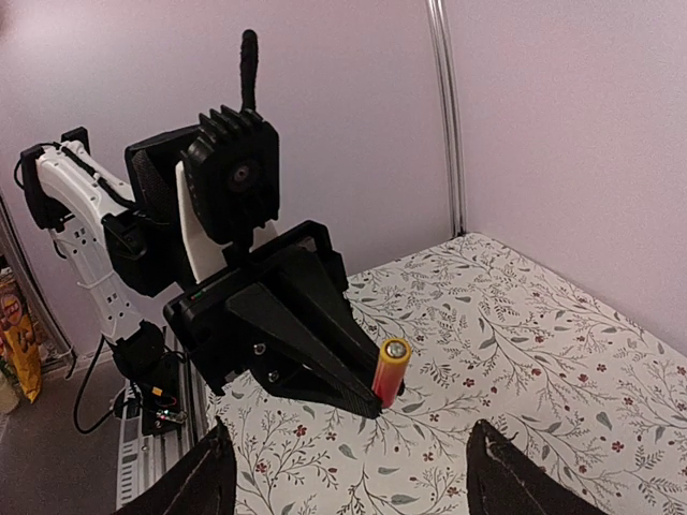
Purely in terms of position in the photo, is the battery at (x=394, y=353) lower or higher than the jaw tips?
higher
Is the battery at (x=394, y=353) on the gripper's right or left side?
right
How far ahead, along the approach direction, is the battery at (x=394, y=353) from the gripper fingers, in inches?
1.3 in
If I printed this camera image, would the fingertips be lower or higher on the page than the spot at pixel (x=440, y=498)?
higher
